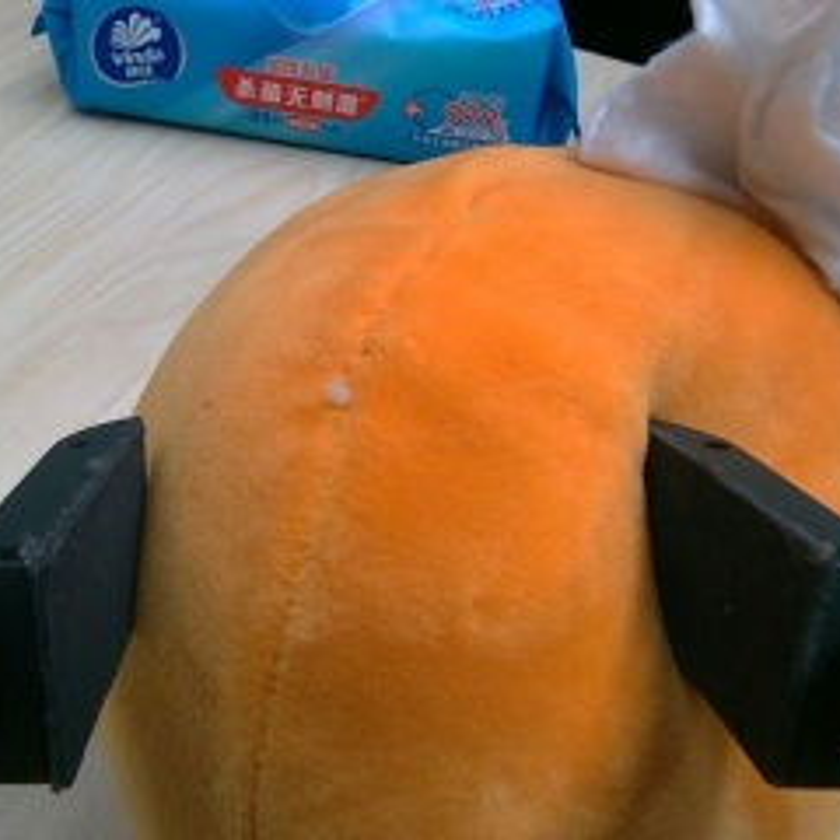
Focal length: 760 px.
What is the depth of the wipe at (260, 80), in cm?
29.3
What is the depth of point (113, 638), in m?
0.081
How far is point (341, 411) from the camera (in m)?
0.076
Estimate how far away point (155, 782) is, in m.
0.079
